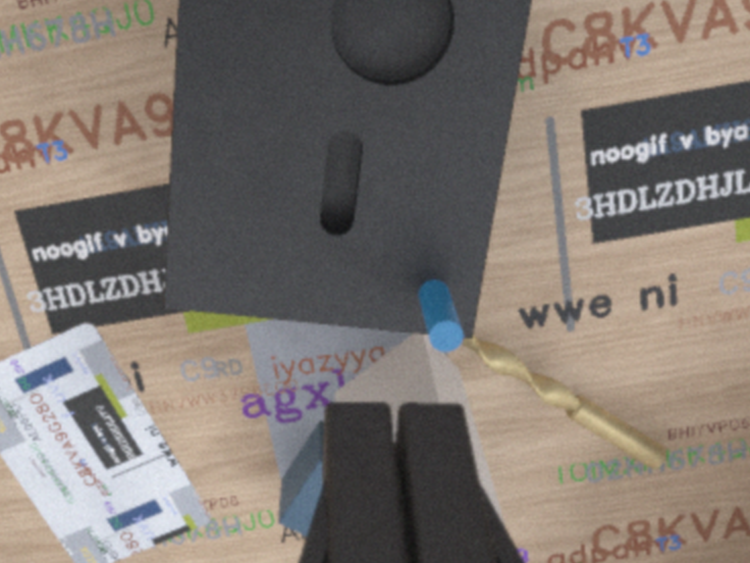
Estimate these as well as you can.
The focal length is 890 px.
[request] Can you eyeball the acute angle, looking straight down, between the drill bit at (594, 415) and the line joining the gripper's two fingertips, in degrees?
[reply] 32 degrees
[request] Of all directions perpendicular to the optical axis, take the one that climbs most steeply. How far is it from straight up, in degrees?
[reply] 68 degrees
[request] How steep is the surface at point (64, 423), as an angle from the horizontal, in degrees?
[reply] 0 degrees
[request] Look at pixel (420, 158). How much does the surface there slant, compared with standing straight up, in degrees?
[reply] 90 degrees
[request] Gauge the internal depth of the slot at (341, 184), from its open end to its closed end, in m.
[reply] 0.008 metres
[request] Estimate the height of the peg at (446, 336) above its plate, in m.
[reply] 0.024 metres
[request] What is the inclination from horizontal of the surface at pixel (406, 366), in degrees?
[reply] 90 degrees
